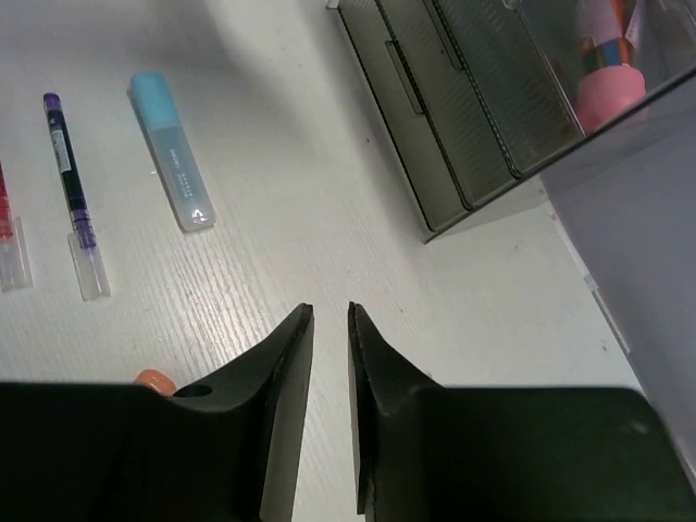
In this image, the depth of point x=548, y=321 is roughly 39.9 centimeters.
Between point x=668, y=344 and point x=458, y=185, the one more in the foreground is point x=458, y=185.
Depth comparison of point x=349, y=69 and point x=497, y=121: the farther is point x=349, y=69.
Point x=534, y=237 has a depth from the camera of 42.3 centimeters.
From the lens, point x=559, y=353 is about 39.2 centimeters away.
